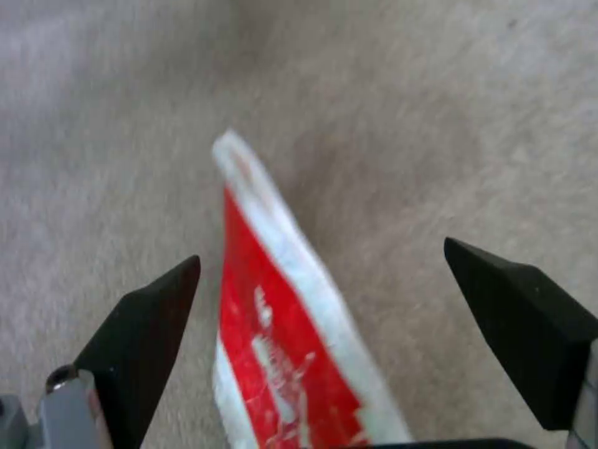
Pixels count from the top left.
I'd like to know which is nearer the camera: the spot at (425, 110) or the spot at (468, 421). the spot at (468, 421)
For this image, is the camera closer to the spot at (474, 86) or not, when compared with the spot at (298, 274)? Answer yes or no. no
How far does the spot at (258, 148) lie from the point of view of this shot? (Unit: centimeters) 22.4 centimeters
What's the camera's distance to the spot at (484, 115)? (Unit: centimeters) 24.8 centimeters
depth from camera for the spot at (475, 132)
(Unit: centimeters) 24.2 centimeters
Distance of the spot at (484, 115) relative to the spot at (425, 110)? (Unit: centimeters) 5.0 centimeters
